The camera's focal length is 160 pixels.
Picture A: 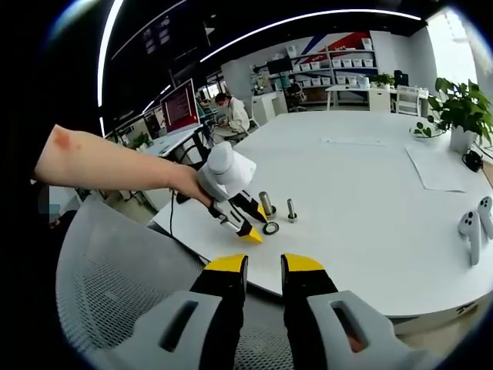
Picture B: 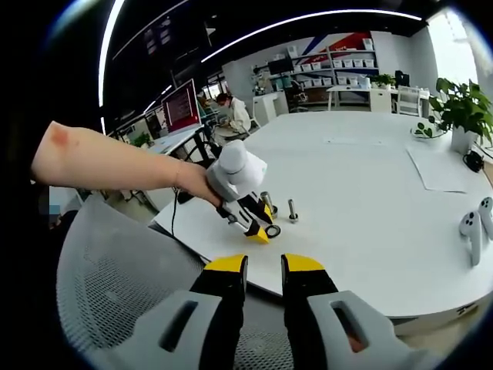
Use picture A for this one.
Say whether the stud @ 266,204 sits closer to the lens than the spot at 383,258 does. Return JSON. {"result": false}
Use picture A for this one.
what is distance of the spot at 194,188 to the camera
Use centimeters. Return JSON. {"result_cm": 25.3}
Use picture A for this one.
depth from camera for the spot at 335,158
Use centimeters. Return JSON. {"result_cm": 49.9}
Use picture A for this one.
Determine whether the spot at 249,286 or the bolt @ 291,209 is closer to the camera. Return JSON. {"result": "spot at 249,286"}
